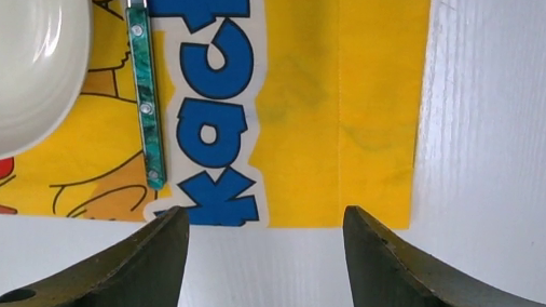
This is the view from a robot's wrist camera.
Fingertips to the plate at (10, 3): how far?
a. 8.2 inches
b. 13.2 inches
a
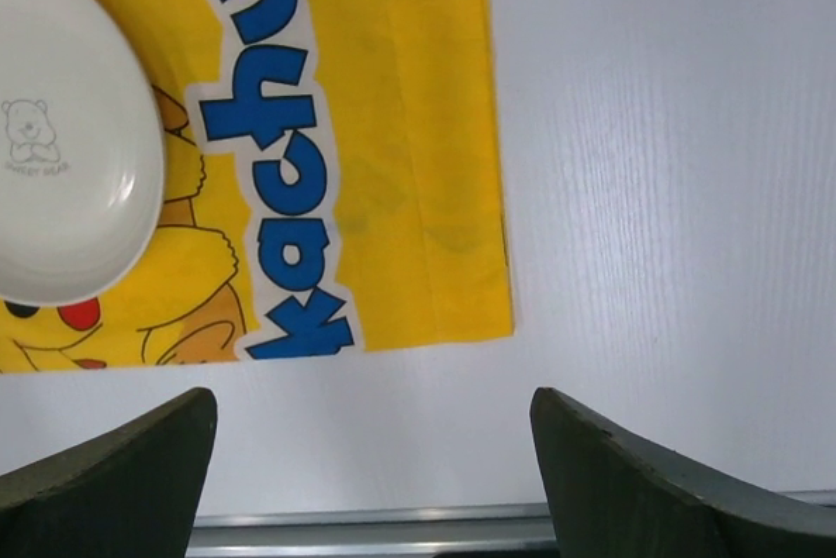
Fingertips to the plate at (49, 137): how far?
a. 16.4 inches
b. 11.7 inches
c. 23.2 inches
b
